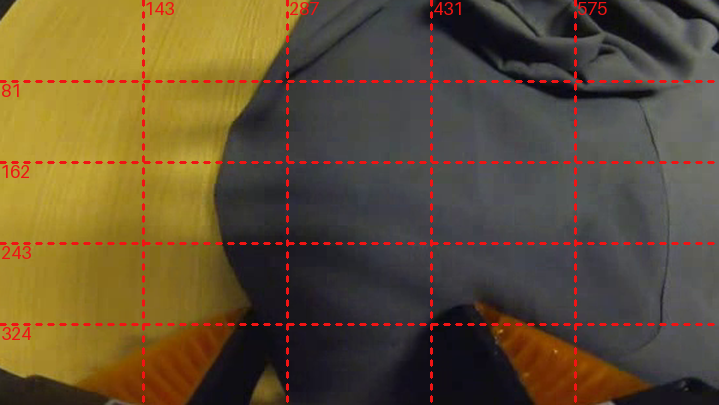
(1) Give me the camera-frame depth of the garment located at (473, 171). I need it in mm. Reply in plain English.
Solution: It's 169 millimeters away.
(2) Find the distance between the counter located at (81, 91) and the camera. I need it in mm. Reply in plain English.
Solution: It's 197 millimeters away.
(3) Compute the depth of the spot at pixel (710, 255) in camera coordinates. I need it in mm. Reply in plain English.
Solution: I'd say 143 millimeters.
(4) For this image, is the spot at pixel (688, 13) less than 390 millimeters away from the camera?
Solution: yes
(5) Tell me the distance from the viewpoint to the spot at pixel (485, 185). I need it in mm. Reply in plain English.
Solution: 166 millimeters or so.
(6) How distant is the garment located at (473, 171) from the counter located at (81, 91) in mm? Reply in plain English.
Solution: That's roughly 220 millimeters.
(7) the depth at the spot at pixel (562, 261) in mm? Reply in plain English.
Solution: It's about 152 millimeters away.
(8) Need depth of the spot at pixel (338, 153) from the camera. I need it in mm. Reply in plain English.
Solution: Somewhere near 173 millimeters.
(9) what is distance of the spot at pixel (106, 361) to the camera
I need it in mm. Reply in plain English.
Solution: Estimated at 140 millimeters.
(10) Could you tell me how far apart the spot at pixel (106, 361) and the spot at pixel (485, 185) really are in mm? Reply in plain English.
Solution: approx 181 millimeters
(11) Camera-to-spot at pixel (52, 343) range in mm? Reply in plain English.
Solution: Close to 142 millimeters.
